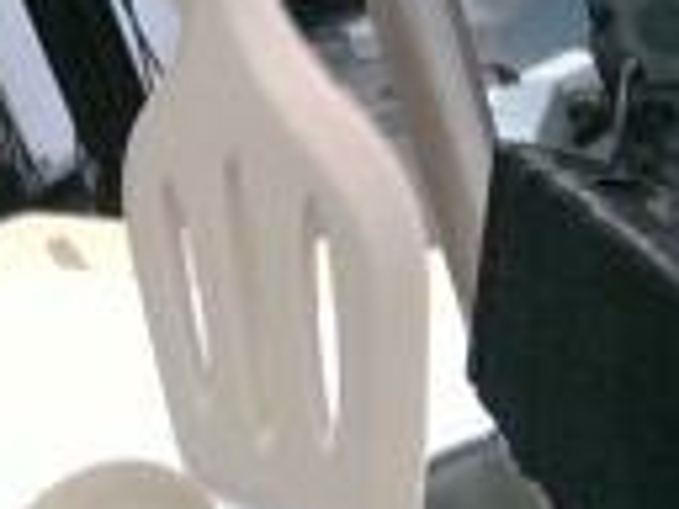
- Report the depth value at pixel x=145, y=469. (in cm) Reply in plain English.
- 31.3 centimetres.
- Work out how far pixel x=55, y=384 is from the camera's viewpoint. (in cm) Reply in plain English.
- I'd estimate 48.3 centimetres.
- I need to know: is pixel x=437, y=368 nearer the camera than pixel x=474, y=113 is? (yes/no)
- no
